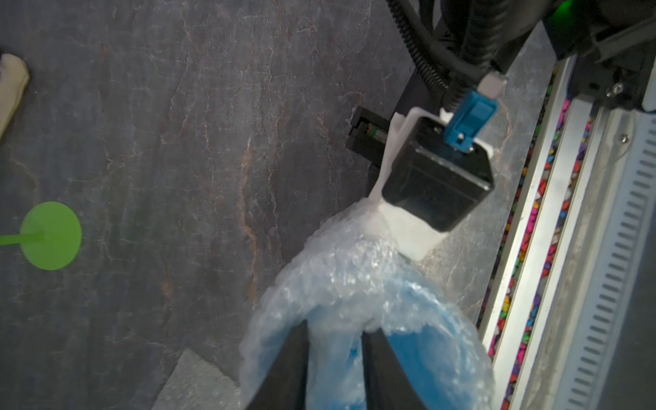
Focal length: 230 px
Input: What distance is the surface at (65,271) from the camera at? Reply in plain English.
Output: The depth is 268 mm.
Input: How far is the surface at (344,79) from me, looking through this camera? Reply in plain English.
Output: It's roughly 258 mm from the lens.
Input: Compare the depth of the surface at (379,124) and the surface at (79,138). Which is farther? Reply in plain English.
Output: My answer is the surface at (79,138).
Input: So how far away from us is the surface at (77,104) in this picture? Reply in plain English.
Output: Looks like 271 mm.
